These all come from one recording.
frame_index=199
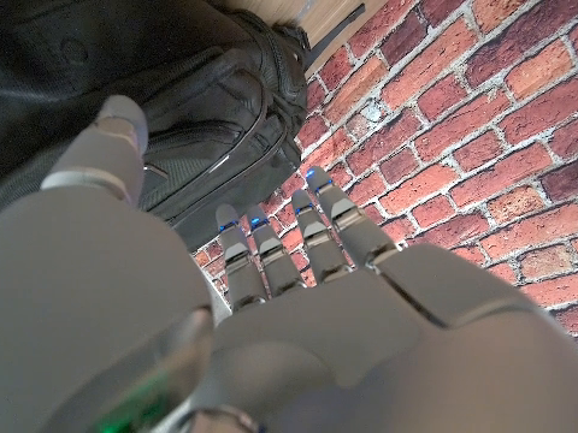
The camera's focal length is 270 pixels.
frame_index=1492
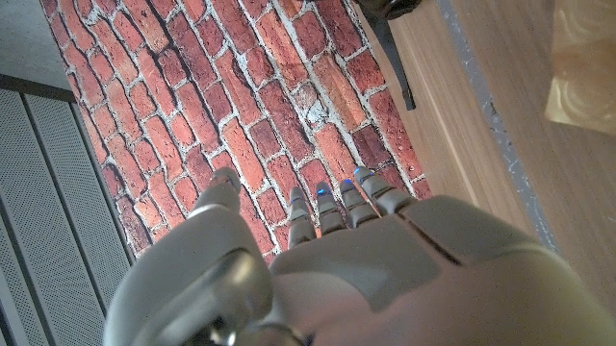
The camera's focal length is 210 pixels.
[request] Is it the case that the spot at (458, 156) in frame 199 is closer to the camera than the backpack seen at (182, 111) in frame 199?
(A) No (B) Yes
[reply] A
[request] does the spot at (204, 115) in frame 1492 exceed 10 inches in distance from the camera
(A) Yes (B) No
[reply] A
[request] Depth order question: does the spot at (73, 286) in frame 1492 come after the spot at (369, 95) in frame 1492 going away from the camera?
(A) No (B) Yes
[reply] B
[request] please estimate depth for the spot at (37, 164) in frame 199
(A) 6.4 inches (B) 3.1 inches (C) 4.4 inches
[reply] A
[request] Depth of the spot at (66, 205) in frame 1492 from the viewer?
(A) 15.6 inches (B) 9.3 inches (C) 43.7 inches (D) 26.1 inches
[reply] C
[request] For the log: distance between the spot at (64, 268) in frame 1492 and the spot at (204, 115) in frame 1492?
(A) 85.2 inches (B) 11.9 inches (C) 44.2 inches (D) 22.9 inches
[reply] C
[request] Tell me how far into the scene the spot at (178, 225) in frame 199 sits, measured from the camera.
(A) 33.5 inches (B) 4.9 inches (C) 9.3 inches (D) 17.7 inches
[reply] D
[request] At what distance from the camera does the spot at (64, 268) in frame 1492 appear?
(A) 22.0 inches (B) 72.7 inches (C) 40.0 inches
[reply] C
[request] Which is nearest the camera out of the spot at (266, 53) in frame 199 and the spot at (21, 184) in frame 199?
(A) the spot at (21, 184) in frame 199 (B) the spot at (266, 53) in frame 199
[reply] A
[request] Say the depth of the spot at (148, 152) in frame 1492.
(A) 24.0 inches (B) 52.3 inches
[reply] A
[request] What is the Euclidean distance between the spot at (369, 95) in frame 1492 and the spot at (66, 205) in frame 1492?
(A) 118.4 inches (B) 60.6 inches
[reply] B
